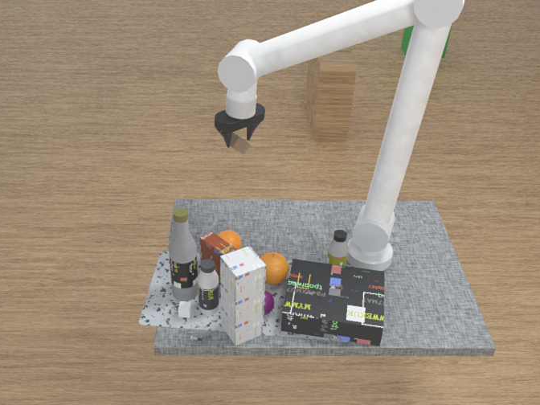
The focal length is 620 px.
- What depth does the camera see the surface at (213, 382) at?
- 2.0 m
- Which of the block at (239, 144) or the surface at (353, 34) is the shorter distance from the camera?
- The surface at (353, 34)
- Depth reading at the surface at (309, 280)?
- 1.4 m
- Please determine how far apart the surface at (353, 34) and the box at (334, 302) are.
- 0.6 m
- the depth at the bottle at (183, 259)?
- 1.3 m
